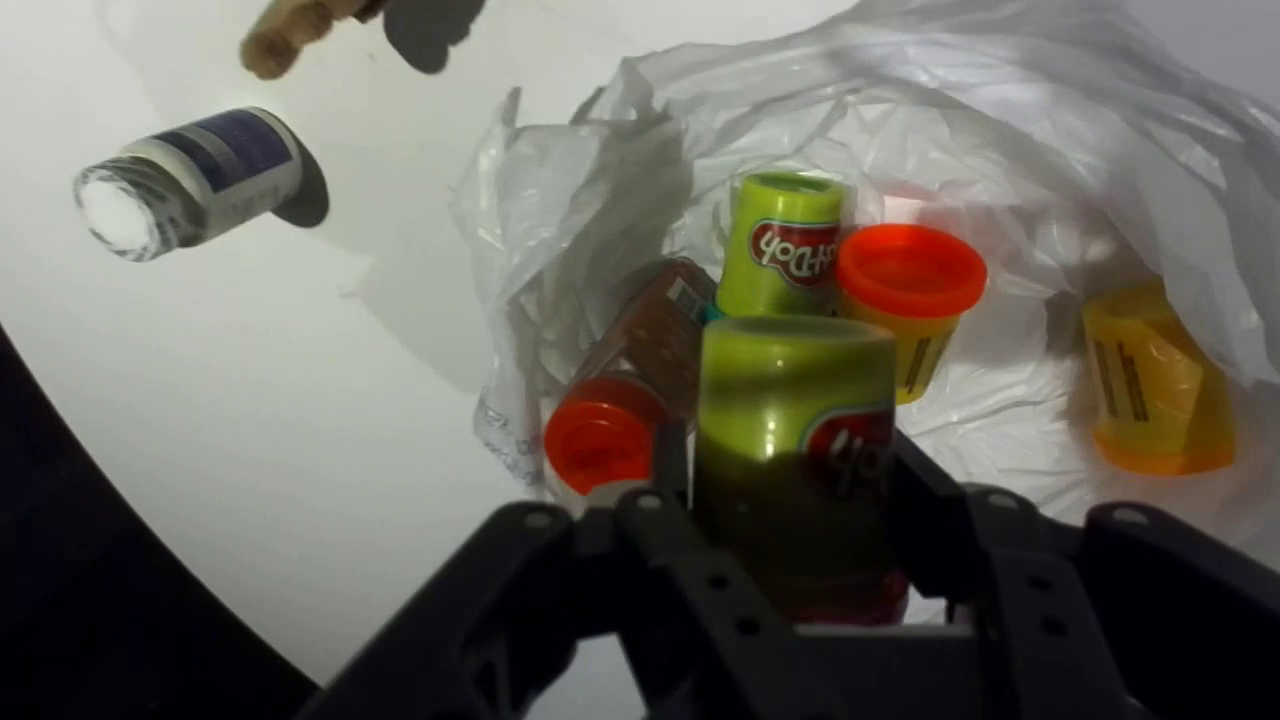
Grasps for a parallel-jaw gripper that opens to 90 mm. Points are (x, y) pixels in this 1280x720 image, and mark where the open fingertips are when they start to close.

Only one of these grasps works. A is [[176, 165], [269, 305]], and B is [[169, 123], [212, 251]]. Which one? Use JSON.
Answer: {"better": "B", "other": "finger_hits_object"}

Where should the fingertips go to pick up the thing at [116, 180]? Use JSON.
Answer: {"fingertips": [[130, 110], [226, 260]]}

